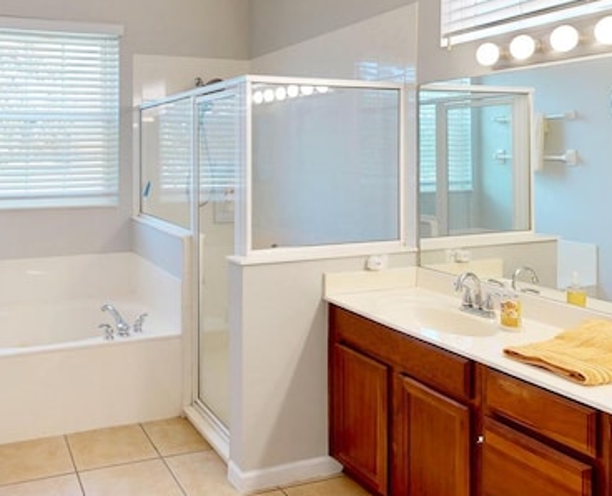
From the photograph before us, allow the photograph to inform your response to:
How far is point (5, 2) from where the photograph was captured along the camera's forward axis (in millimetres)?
4019

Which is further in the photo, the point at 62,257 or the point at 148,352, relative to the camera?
the point at 62,257

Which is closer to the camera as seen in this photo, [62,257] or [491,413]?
[491,413]

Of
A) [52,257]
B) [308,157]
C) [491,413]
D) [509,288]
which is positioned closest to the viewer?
[491,413]

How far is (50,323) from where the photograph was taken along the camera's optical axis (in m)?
4.18

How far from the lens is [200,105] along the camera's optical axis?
340 centimetres

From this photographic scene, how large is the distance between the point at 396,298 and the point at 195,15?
2768 millimetres

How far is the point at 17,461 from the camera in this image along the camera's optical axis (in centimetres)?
305

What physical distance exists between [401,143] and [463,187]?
0.40 m

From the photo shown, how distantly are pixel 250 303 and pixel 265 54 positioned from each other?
2.36 m

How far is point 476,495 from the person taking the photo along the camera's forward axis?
219 cm

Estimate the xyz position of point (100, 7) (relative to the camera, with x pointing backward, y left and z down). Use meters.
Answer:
(-4.29, 1.38, -1.61)

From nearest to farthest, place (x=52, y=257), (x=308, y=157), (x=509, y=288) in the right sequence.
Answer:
1. (x=509, y=288)
2. (x=308, y=157)
3. (x=52, y=257)

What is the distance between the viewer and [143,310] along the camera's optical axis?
4.17 m

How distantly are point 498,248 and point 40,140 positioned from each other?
3060mm

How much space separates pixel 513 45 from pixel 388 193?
915 millimetres

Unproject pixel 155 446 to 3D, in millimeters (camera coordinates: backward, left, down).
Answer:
(-3270, 758, 995)

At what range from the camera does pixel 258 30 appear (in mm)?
4631

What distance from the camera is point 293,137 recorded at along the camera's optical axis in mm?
3208

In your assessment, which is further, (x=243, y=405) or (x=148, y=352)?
(x=148, y=352)

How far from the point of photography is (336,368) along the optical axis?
9.57 feet

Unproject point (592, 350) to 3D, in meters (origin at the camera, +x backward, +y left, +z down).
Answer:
(-2.05, -0.85, 0.30)

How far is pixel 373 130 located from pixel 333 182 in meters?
0.33
